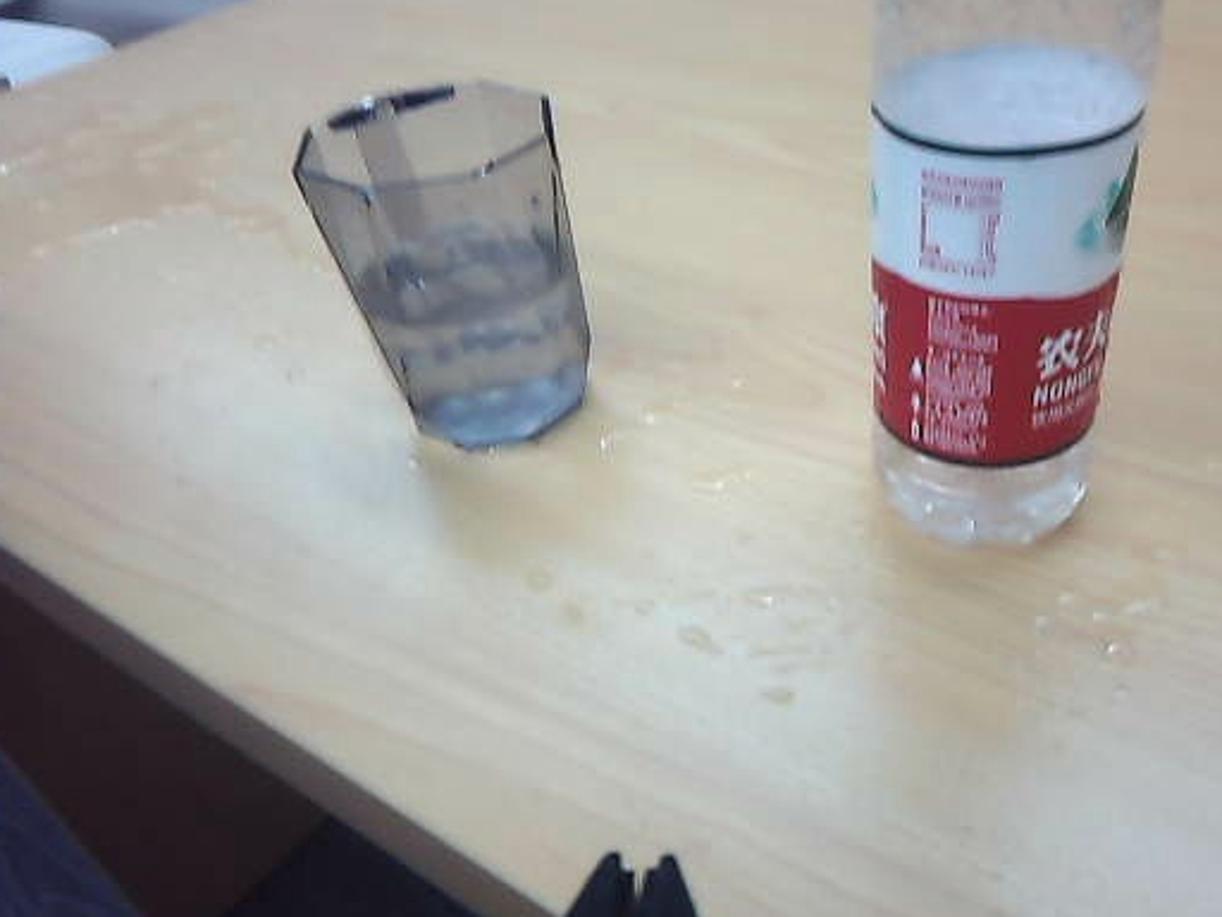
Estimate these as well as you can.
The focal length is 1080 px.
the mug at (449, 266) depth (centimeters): 33
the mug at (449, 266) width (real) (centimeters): 7
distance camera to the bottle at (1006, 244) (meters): 0.24
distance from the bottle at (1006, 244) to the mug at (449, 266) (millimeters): 171
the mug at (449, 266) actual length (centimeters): 12
